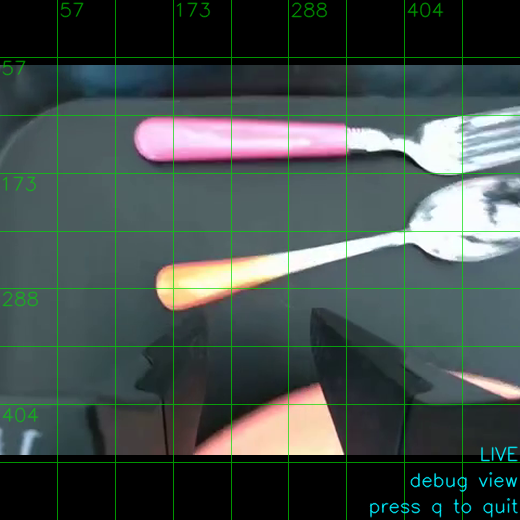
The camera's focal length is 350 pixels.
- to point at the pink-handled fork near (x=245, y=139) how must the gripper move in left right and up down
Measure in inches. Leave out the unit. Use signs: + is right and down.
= (-0.1, -2.1)
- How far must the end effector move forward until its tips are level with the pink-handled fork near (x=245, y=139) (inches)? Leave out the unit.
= 2.7
